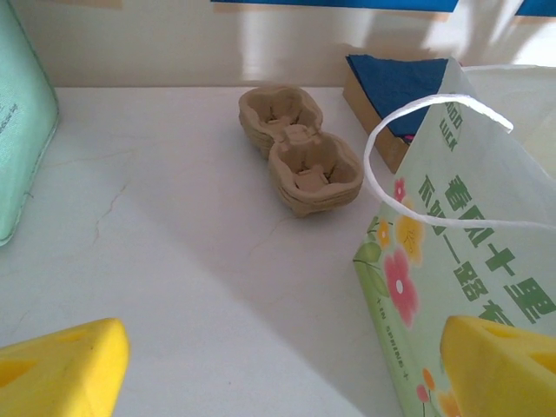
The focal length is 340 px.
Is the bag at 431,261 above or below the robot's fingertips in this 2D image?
Above
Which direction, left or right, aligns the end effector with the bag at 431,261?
Right
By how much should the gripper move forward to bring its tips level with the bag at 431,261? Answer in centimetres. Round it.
Roughly 13 centimetres
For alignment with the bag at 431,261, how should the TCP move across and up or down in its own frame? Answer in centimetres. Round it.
11 centimetres to the right and 7 centimetres down
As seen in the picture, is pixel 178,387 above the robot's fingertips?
No
